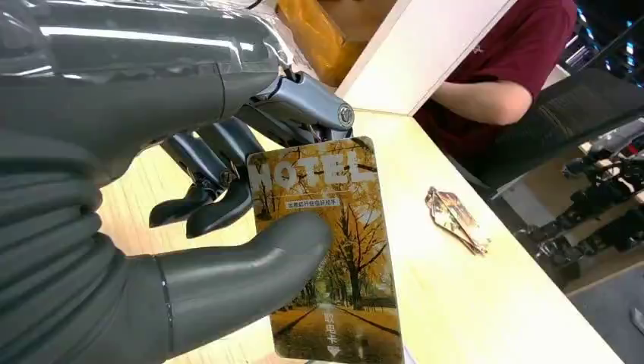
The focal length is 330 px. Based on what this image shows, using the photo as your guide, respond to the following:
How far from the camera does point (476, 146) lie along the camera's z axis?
81.9 centimetres

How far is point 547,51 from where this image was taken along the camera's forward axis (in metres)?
0.641

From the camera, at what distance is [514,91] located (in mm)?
647

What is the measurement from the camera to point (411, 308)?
0.282 m

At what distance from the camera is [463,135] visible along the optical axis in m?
0.806

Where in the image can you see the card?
[357, 262]

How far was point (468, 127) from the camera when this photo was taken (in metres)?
0.792
